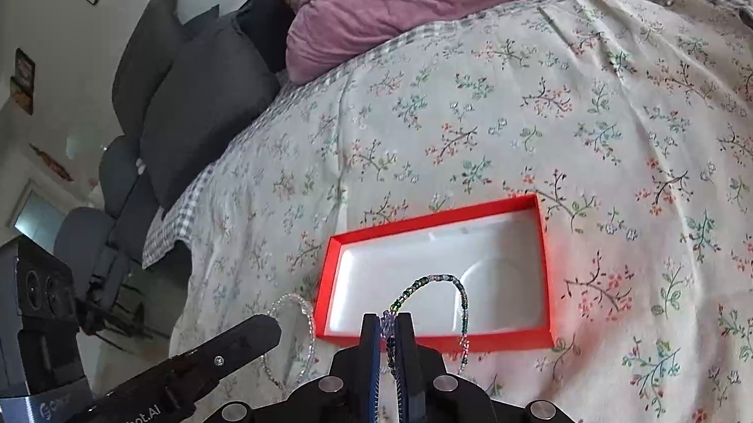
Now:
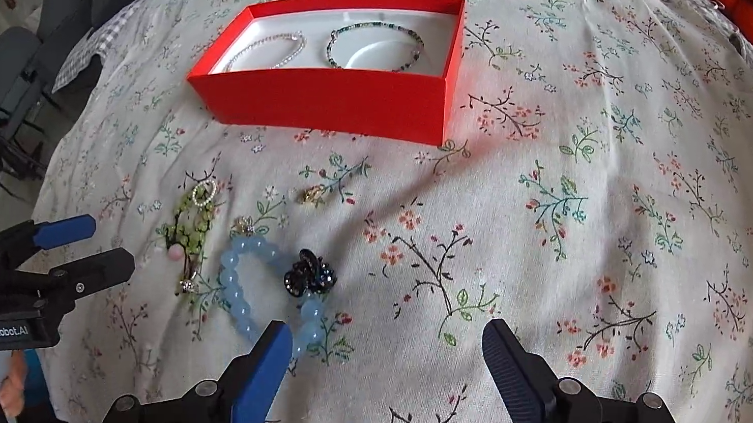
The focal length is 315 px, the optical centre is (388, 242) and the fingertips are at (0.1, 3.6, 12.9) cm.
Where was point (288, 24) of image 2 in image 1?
[377, 249]
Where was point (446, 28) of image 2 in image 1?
[529, 229]
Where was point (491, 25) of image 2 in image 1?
[559, 175]
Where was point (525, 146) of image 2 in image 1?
[623, 323]
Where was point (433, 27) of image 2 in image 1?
[516, 229]
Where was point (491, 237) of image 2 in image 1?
[606, 419]
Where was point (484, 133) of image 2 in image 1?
[587, 321]
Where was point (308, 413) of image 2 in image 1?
out of view
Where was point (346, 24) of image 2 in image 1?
[435, 245]
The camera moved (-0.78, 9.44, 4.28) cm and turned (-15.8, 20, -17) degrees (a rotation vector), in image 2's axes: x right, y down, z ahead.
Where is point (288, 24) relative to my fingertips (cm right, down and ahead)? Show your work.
Match in image 1: (377, 249)
Lens distortion: too large to triangulate
Estimated depth ~ 19.4 cm
Right of the camera ~ -7.8 cm
Down from the camera ~ -17.1 cm
From the fingertips = (right, down, depth) - fingertips = (-7.8, -17.1, 19.4) - (0.1, 3.6, 12.9) = (-7.9, -20.7, 6.5) cm
Between the fingers? no
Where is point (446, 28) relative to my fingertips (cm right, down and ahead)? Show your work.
Match in image 1: (529, 229)
Lens distortion: too large to triangulate
Estimated depth ~ 16.9 cm
Right of the camera ~ 3.9 cm
Down from the camera ~ -14.1 cm
From the fingertips = (right, down, depth) - fingertips = (3.9, -14.1, 16.9) - (0.1, 3.6, 12.9) = (3.8, -17.7, 4.0) cm
Between the fingers? no
